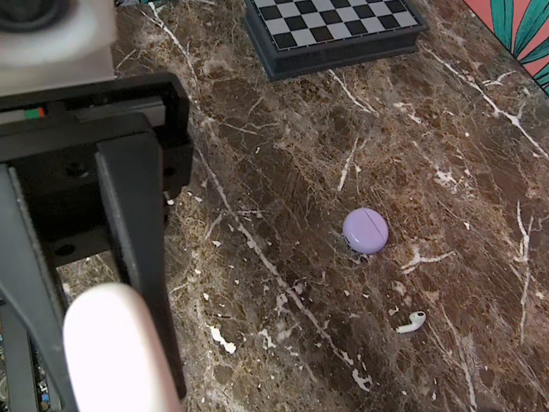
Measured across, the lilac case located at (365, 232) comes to 2.0 in.
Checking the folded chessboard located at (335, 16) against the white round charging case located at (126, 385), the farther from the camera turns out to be the folded chessboard.
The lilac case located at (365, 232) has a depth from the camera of 16.9 in.
